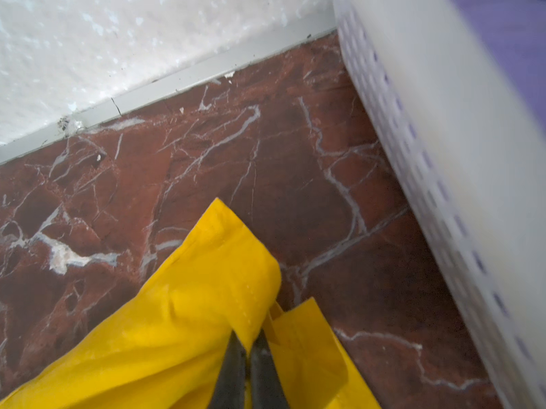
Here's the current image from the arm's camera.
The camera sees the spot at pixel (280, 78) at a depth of 0.171m.
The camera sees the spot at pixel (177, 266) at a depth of 0.138m.
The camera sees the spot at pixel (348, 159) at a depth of 0.151m.
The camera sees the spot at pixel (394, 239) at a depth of 0.137m.
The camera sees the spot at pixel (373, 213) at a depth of 0.142m.
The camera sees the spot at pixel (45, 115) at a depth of 0.208m.
